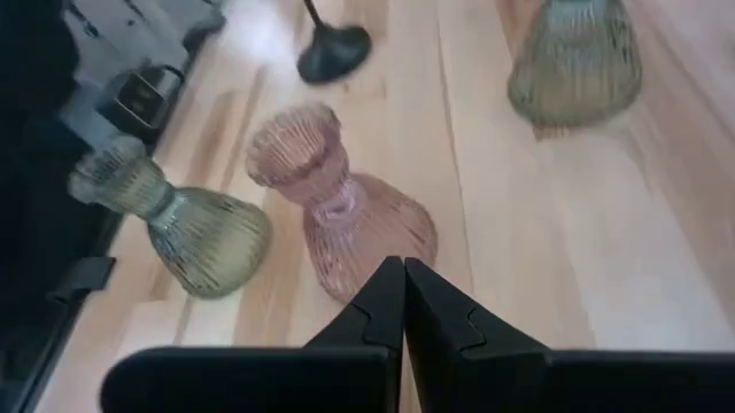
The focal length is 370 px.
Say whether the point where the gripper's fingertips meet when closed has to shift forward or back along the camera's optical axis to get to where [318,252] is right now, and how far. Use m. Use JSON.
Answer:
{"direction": "forward", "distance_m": 0.073}

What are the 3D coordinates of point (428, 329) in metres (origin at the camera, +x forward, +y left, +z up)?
(0.073, -0.012, -0.024)

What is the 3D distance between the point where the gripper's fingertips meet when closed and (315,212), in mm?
74

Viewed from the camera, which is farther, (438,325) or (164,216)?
(164,216)

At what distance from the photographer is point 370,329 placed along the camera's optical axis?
2.50 inches

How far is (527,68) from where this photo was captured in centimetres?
20.5

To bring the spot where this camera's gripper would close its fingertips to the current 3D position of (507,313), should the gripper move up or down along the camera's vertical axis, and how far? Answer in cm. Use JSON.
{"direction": "down", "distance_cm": 2.8}

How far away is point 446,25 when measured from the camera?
295mm

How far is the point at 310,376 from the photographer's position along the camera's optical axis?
0.115 feet

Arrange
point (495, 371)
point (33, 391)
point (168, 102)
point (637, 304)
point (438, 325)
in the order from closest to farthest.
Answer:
1. point (495, 371)
2. point (438, 325)
3. point (637, 304)
4. point (33, 391)
5. point (168, 102)

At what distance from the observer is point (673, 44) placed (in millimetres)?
210

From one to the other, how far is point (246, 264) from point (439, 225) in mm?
117

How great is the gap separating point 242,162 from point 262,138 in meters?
0.141

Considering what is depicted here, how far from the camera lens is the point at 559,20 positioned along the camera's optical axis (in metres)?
0.182

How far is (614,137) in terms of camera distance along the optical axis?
19.2 centimetres

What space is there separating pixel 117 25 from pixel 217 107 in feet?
0.532

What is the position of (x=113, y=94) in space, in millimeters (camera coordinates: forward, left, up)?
(333, 230, 103)

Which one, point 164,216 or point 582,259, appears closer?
point 582,259

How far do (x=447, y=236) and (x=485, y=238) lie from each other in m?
0.019

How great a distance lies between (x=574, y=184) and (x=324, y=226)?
126 mm

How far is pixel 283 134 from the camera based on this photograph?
0.159 meters

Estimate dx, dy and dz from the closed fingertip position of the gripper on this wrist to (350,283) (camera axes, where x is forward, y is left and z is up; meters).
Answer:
(0.069, 0.019, -0.017)

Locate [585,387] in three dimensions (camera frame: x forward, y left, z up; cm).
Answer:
(3.6, -2.1, -1.7)

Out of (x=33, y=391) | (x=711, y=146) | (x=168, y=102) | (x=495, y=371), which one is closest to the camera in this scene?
(x=495, y=371)

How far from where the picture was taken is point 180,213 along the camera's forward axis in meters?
0.216

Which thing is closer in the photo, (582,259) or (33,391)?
(582,259)

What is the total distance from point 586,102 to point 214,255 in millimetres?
222
